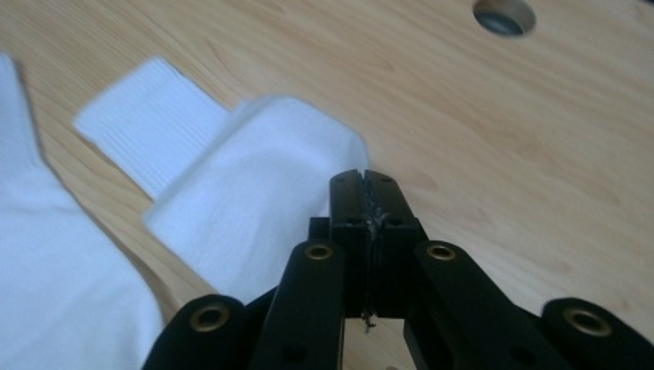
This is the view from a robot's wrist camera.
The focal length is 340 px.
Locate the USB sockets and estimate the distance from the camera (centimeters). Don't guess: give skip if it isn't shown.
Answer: skip
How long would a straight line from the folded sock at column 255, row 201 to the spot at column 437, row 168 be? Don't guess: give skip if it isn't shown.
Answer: Estimated: 11.2 cm.
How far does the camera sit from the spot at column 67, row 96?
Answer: Roughly 21.9 cm.
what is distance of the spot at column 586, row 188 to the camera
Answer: Estimated at 20.6 cm.
